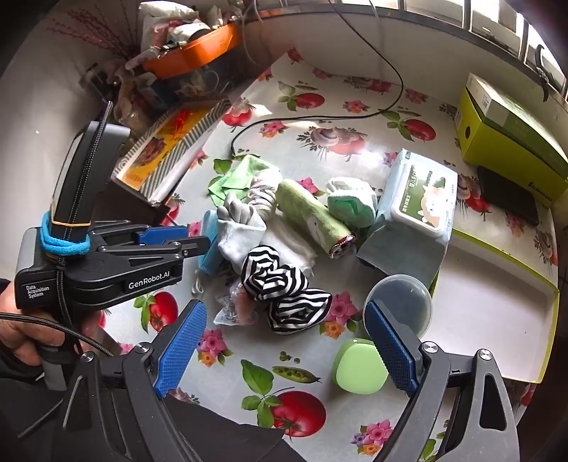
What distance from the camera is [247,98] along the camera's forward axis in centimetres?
40.5

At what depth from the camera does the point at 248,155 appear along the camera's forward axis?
367 millimetres

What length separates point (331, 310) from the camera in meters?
0.247

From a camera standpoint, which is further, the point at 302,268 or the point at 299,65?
the point at 299,65

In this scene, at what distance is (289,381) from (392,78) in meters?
0.632

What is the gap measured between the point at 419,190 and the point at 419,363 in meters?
0.207

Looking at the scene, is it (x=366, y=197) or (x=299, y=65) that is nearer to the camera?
(x=366, y=197)

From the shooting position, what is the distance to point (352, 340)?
204 mm

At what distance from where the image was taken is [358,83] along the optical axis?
16.39 inches

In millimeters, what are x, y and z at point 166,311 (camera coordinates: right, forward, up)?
(-185, 296, -109)

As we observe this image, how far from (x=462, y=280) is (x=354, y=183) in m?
0.197

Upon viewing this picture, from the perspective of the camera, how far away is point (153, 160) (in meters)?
0.472

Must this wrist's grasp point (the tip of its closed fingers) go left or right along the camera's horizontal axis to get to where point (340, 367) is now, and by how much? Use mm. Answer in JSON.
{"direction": "right", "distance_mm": 50}

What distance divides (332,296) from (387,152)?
0.254 m

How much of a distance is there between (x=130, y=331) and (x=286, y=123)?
49.5 centimetres

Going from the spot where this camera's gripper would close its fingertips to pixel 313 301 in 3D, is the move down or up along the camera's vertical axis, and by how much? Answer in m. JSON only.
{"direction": "down", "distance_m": 0.029}

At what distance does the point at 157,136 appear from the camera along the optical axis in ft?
1.722

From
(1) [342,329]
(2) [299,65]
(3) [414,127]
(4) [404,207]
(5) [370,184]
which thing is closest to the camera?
(4) [404,207]

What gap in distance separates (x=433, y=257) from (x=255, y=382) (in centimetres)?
25.5

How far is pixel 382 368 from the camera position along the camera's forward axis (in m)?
0.158

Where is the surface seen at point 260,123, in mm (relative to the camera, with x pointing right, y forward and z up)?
(-49, 413, 249)

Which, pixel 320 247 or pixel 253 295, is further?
pixel 320 247

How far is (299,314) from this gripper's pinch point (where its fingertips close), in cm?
11.0

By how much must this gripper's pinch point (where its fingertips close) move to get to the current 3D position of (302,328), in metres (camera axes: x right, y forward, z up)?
(0.020, 0.099, -0.059)

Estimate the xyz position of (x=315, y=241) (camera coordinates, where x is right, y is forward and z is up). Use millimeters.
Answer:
(40, 276, 1)

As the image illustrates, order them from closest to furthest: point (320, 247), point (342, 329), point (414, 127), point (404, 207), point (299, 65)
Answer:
point (404, 207), point (342, 329), point (320, 247), point (414, 127), point (299, 65)

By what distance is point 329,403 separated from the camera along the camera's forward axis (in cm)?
20.1
